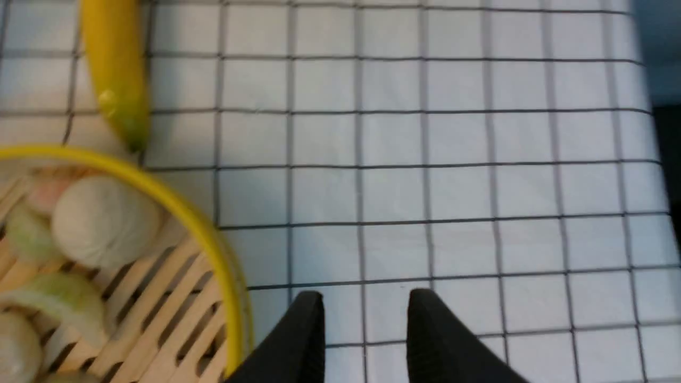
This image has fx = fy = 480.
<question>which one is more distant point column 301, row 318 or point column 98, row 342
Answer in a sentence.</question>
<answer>Checking point column 301, row 318 against point column 98, row 342, the farther from the camera turns out to be point column 98, row 342.</answer>
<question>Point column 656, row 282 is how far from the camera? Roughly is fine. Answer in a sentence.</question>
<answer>The camera is separated from point column 656, row 282 by 335 millimeters.</answer>
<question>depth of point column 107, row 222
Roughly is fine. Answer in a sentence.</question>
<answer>From the lens, point column 107, row 222 is about 244 millimeters away.</answer>
